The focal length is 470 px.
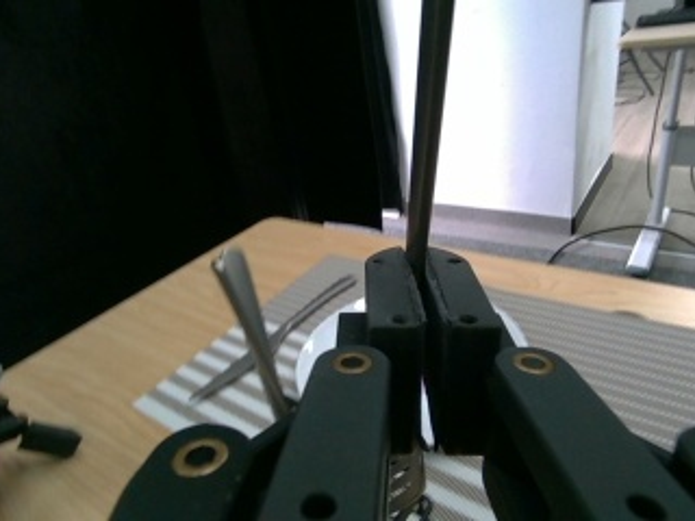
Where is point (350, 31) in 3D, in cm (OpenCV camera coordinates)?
(1.2, -69.6, 142.9)

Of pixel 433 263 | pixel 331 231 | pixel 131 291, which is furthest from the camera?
pixel 131 291

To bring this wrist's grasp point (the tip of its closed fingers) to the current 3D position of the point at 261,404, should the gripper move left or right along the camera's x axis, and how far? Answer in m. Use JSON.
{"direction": "left", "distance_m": 0.089}

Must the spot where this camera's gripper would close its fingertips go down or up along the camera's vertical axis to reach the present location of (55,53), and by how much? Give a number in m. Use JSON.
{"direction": "up", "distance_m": 0.502}

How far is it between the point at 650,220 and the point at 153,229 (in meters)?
1.679

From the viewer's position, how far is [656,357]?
1.239 feet

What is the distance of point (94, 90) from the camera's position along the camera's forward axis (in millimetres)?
1241

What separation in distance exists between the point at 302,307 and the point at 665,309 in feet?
1.208

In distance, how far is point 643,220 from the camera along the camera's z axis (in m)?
1.727

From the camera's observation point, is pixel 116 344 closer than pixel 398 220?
Yes

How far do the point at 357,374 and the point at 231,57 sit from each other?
1589 millimetres

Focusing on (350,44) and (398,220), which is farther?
(398,220)

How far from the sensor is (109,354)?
52.8cm

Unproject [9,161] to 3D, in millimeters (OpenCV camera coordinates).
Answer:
(-776, -228, 1123)

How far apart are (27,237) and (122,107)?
416mm

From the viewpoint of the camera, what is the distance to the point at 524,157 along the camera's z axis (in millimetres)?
1701

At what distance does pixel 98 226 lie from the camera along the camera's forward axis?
1.312m

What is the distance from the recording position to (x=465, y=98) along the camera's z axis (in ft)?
5.649

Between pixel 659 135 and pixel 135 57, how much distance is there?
2.508 m

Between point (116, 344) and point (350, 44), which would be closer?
point (116, 344)

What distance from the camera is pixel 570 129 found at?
157.6cm

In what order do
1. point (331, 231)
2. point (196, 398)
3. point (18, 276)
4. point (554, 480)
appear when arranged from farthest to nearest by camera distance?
point (18, 276), point (331, 231), point (196, 398), point (554, 480)

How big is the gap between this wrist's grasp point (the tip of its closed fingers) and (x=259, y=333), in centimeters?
13.4

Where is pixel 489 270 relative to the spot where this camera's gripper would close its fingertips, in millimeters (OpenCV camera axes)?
(150, 5, 426)

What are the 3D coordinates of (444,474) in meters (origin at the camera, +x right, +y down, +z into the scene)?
(0.067, 0.149, 0.324)

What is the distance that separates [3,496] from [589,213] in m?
1.948

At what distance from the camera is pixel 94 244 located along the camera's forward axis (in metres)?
1.311
